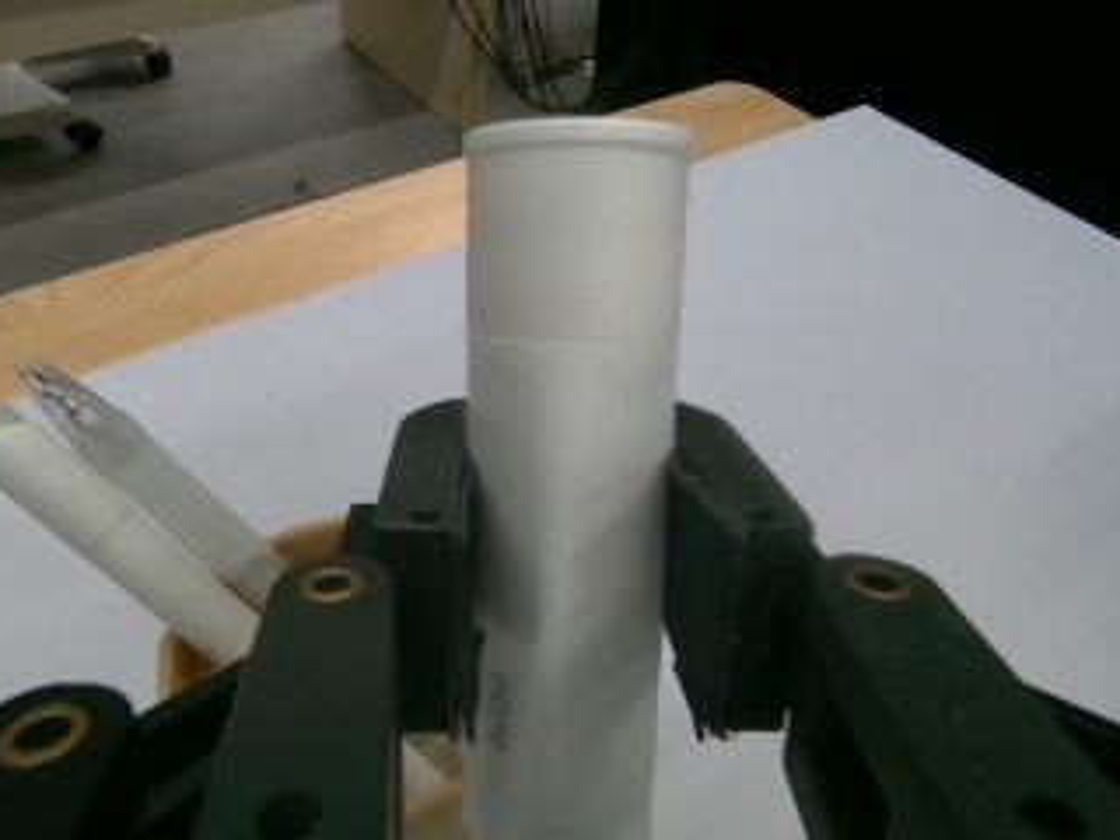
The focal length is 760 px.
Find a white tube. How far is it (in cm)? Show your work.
Pixel: (15, 453)
Edge pixels: (91, 560), (135, 505)
Size in pixels = √((135 - 91)² + (560 - 505)²) = 70 px
Physical size ≈ 1.2 cm
Distance = focal length × physical size / size in pixels = 760 × 1.2 / 70 = 13.0 cm
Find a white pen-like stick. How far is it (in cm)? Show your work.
Pixel: (113, 442)
Edge pixels: (129, 500), (168, 455)
Size in pixels = √((168 - 129)² + (500 - 455)²) = 60 px
Physical size ≈ 1.1 cm
Distance = focal length × physical size / size in pixels = 760 × 1.1 / 60 = 13.9 cm
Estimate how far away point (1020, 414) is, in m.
0.32
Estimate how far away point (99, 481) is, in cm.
13.6
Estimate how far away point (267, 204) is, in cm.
145.5
